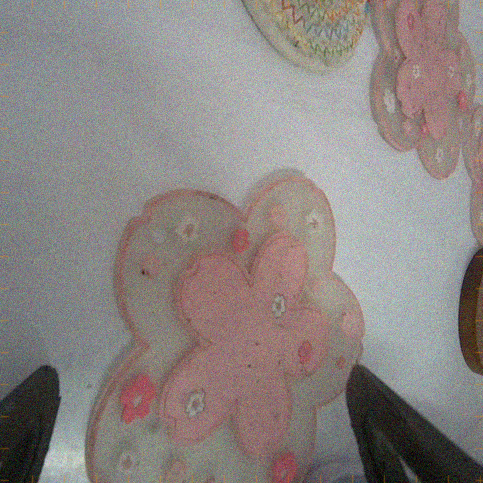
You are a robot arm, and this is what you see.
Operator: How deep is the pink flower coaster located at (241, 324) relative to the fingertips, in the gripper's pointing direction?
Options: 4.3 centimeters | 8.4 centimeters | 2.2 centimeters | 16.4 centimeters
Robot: 4.3 centimeters
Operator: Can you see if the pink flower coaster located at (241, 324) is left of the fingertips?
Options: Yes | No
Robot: No
